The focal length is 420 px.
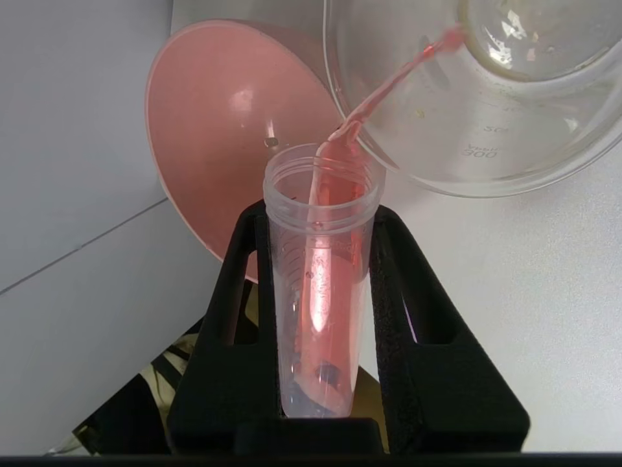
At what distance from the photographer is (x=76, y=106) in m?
0.273

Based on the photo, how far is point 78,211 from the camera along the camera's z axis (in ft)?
1.100

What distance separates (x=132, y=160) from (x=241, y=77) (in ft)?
0.517

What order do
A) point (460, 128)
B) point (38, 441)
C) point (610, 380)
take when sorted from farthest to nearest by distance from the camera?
point (38, 441) → point (610, 380) → point (460, 128)

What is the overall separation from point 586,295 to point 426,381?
0.683 ft

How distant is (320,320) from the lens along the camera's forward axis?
12.7 centimetres

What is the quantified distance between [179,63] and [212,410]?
201 mm

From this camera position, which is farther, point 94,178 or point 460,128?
point 94,178

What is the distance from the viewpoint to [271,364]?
7.5 centimetres

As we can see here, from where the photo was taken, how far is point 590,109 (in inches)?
7.49

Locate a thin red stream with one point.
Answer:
[386, 84]

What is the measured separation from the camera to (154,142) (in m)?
0.251

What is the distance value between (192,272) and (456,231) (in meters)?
0.428

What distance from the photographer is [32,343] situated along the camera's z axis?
1.258ft

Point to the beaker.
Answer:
(522, 130)

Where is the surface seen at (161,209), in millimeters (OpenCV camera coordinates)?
(-161, -25, 438)

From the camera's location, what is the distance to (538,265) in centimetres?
24.1

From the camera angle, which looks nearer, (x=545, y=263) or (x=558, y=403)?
(x=545, y=263)

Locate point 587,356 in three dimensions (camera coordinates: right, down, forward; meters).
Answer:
(0.161, 0.072, 0.253)
